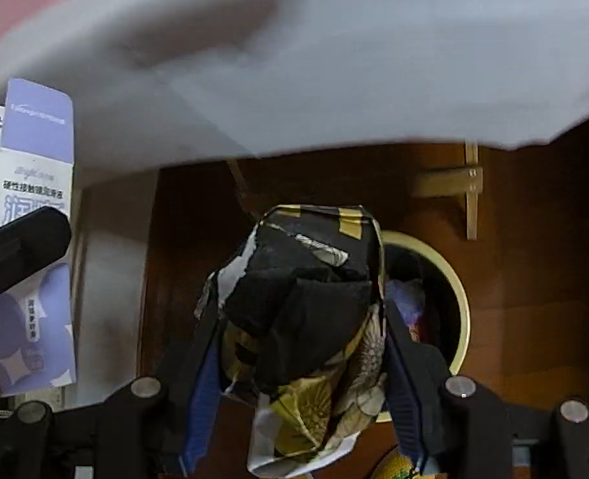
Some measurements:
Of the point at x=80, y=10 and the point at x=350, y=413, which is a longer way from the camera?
point at x=80, y=10

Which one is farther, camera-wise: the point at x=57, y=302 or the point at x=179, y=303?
point at x=179, y=303

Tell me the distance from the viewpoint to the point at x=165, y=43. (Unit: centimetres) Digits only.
15.0

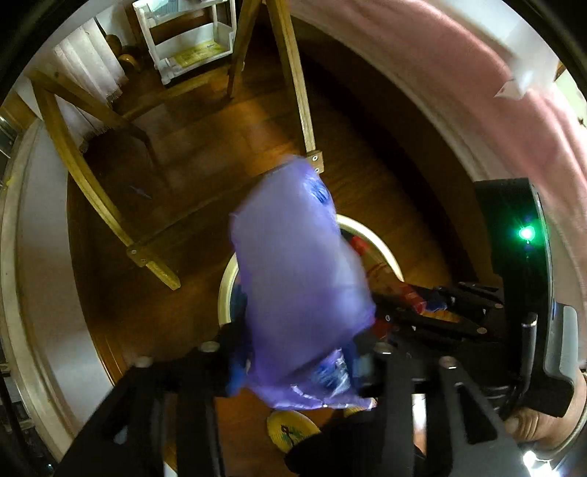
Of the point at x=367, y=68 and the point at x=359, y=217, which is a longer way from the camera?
point at x=359, y=217

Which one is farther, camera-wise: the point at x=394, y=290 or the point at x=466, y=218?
point at x=466, y=218

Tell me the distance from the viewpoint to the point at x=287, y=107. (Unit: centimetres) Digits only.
63.4

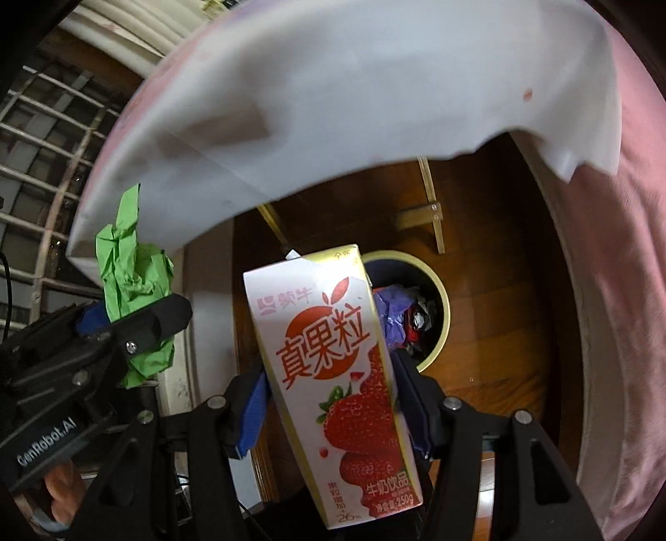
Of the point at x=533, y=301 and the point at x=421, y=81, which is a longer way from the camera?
point at x=533, y=301

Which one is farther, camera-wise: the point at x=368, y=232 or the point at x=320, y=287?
point at x=368, y=232

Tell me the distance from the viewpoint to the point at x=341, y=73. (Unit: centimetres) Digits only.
10.7

